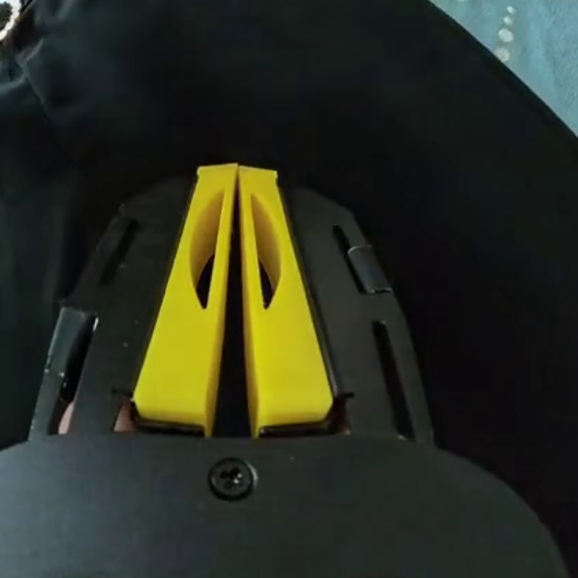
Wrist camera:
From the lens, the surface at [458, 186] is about 9.5 inches away.
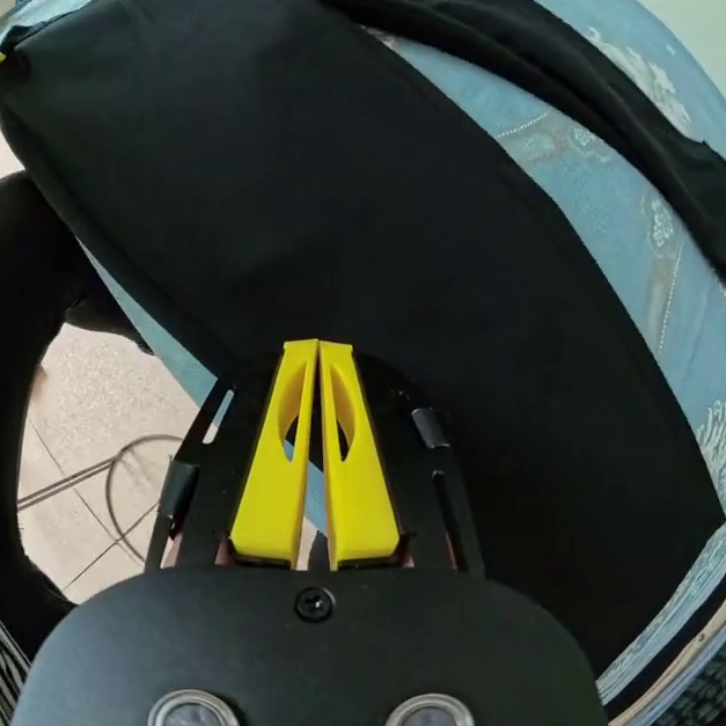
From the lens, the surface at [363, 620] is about 1.7 inches away.
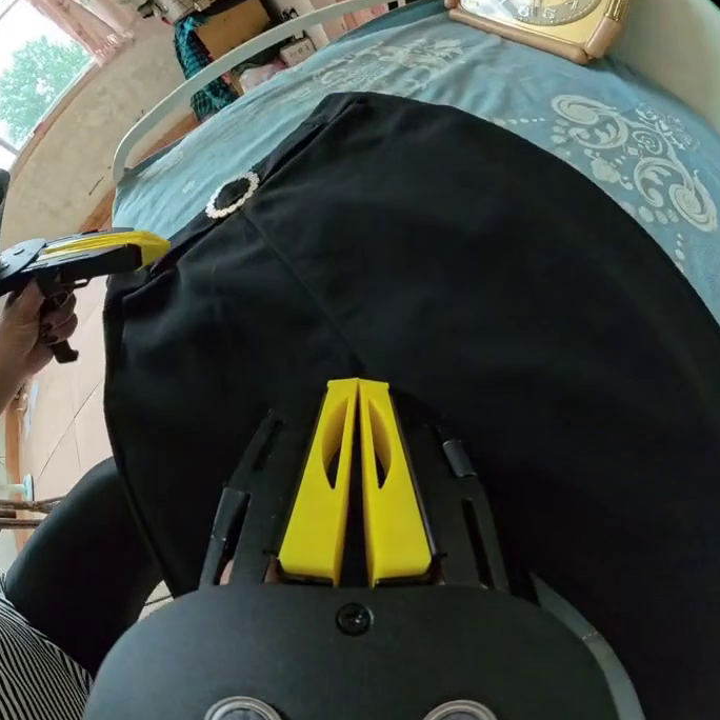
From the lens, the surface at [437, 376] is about 8.2 inches away.
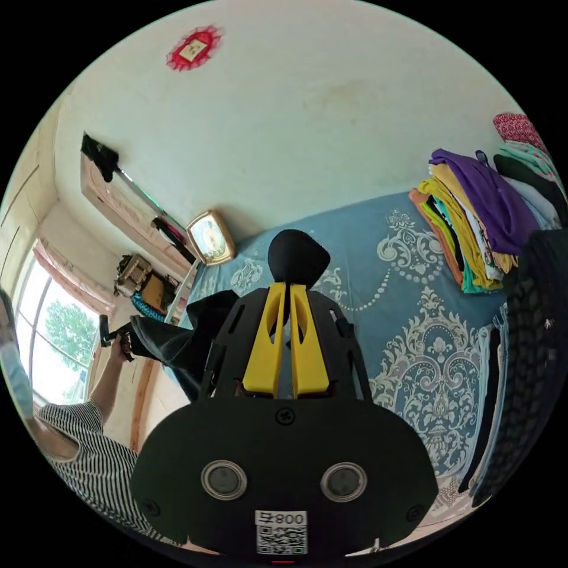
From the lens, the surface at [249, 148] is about 26.2 inches away.
